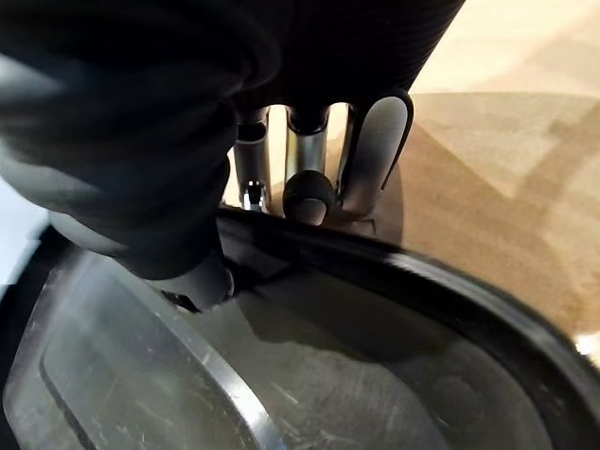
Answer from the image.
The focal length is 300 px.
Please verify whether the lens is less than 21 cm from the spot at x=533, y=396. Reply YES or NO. YES
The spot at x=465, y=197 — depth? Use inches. Depth: 4.9 in.
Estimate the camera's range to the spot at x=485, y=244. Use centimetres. Around 11.7 cm.
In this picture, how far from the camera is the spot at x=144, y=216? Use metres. The spot at x=144, y=216 sits about 0.060 m away.
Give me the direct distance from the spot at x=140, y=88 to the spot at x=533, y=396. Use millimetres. The distance is about 120 mm.
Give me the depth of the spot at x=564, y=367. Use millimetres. Somewhere near 80 mm.
